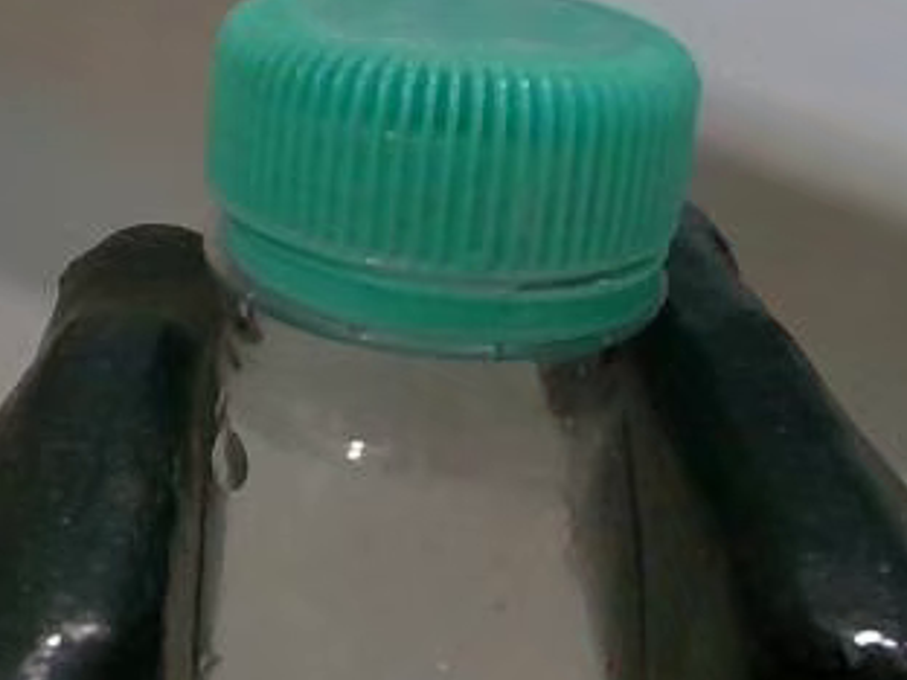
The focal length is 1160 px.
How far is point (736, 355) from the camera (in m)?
0.07
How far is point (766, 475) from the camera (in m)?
0.06
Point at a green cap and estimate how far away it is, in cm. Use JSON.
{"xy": [449, 164], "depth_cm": 6.4}
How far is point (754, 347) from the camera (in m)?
0.07
